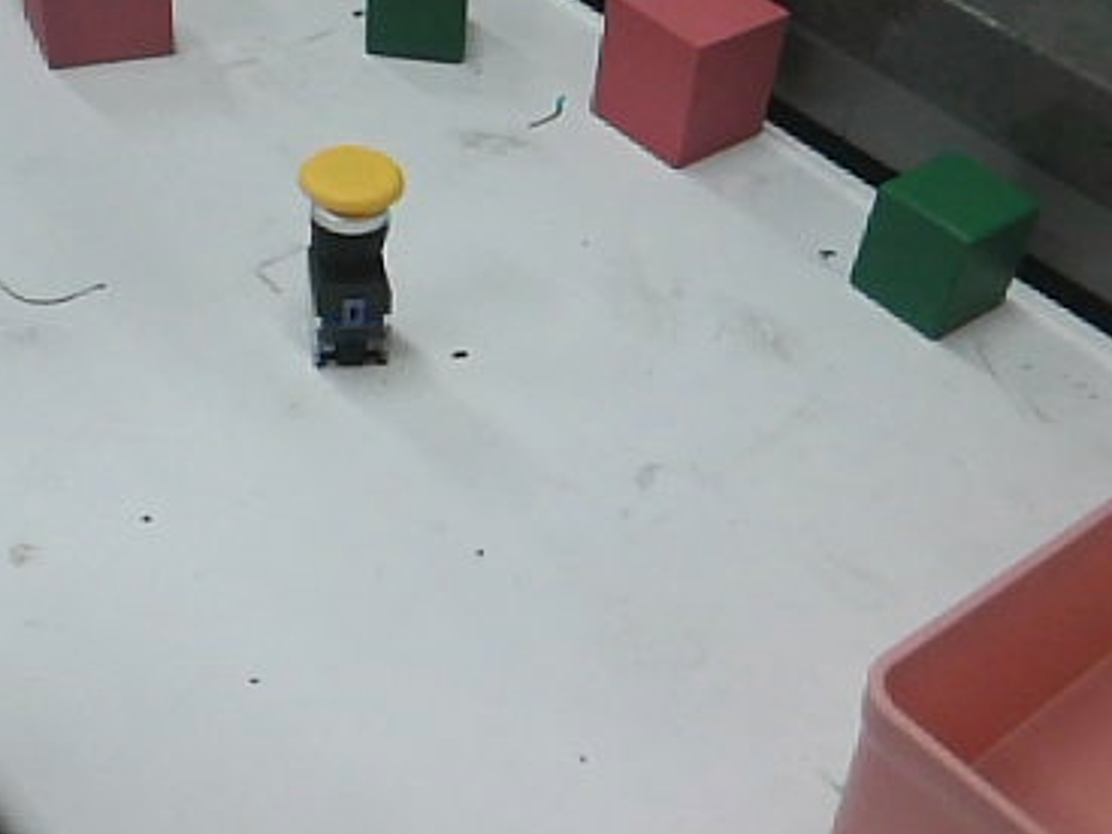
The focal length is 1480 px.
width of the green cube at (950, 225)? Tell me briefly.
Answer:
Probably around 6.6 centimeters.
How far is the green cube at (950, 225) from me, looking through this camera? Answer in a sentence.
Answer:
It's about 59.4 centimeters away.
